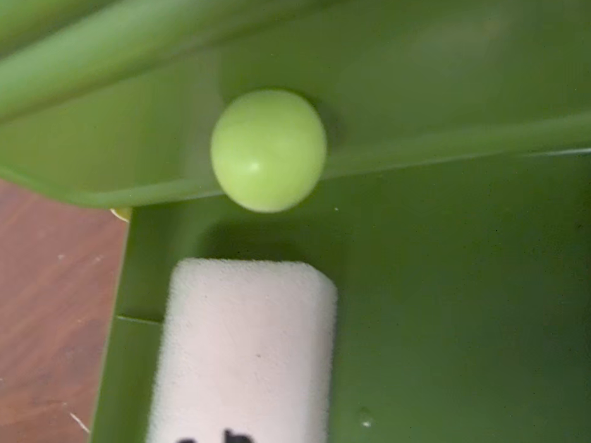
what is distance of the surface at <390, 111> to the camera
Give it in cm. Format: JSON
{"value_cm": 9.9}
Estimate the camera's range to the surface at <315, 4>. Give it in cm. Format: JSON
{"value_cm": 6.4}
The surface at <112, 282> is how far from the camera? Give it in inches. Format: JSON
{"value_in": 10.3}
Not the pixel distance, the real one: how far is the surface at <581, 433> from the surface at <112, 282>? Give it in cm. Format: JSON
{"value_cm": 23.2}
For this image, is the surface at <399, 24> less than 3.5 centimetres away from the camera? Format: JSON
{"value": false}
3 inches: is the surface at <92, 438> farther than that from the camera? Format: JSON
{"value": true}
